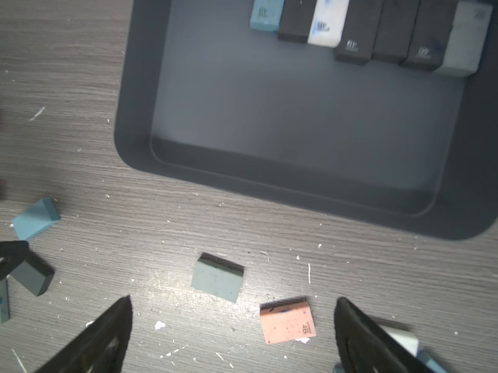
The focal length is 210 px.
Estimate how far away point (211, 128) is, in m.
0.194
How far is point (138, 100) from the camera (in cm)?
17.5
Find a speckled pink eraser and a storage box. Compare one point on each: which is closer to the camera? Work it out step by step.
Speckled pink eraser: at (288, 321), depth ≈ 18.1 cm
Storage box: at (466, 213), depth ≈ 14.6 cm
Comparison: 14.6 < 18.1
Closer: storage box
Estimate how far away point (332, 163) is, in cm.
17.7
